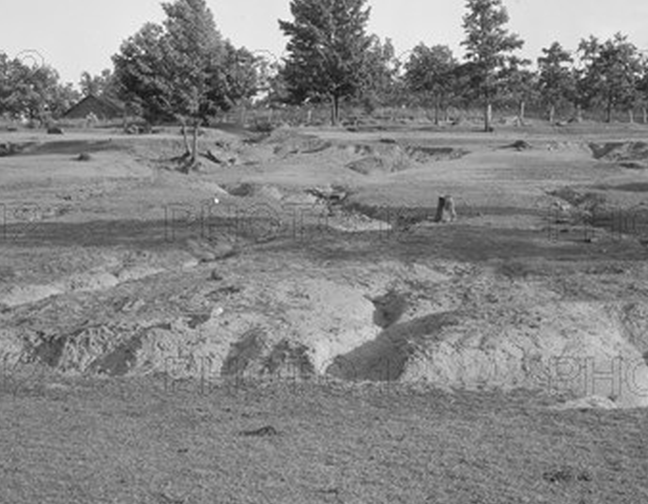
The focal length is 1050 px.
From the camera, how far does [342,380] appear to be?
15437 millimetres

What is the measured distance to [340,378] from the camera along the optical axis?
1569cm

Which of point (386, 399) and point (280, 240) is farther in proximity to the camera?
point (280, 240)

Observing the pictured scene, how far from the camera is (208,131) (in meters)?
67.4

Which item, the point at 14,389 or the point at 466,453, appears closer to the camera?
the point at 466,453

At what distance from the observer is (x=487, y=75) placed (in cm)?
7183

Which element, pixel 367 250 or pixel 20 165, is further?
pixel 20 165

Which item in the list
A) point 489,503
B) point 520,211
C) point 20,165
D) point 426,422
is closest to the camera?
point 489,503

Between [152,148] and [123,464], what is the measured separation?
43.9 m

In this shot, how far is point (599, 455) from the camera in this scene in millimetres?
11326

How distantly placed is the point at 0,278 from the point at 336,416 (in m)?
9.84

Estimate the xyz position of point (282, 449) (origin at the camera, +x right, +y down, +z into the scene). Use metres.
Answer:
(-0.45, 2.16, 11.69)

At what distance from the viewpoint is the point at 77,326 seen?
17.2 metres

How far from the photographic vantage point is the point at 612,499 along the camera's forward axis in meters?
9.78

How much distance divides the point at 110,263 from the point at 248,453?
11440 mm

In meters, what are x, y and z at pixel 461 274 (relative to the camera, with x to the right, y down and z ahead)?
(2.68, 0.45, 20.43)

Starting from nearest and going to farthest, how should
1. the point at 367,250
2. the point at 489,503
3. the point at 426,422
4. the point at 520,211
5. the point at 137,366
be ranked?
1. the point at 489,503
2. the point at 426,422
3. the point at 137,366
4. the point at 367,250
5. the point at 520,211

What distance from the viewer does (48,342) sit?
16.8 meters

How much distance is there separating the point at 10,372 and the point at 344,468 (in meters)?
6.91

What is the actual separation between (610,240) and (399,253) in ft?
17.8

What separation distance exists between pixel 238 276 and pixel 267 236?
647 centimetres

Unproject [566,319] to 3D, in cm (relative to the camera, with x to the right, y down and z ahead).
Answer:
(388, 107, 1674)

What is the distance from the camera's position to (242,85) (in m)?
52.5
